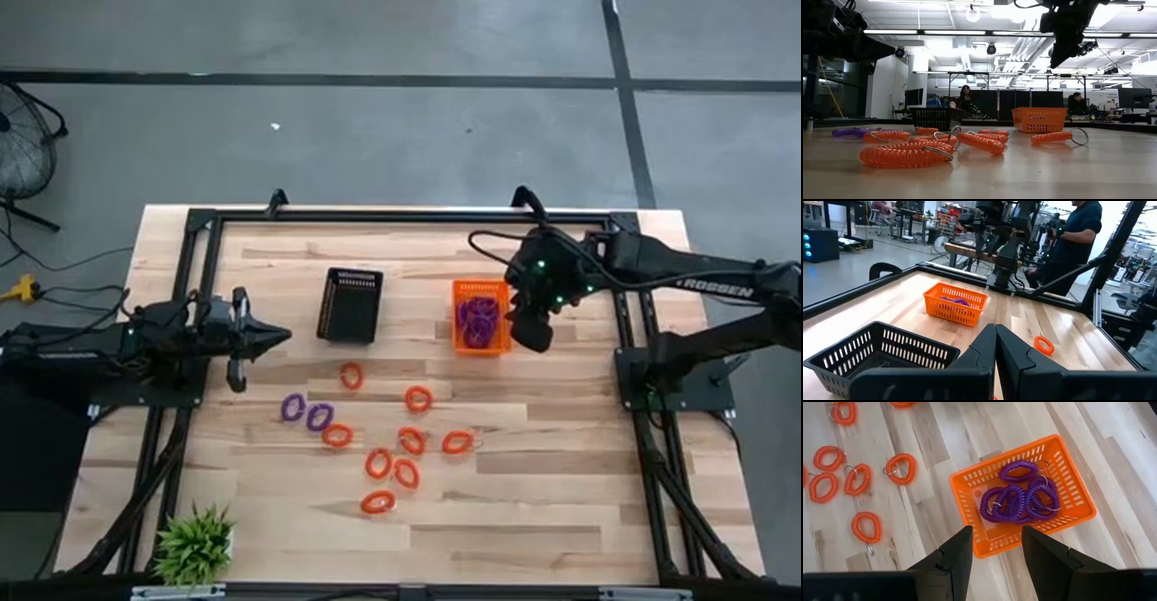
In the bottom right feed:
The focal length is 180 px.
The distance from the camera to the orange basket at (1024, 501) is 24 cm.
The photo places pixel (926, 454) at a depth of 31 cm.
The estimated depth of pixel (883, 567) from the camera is 29 cm.
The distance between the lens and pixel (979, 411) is 31 cm.
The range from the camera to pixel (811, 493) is 31 cm.
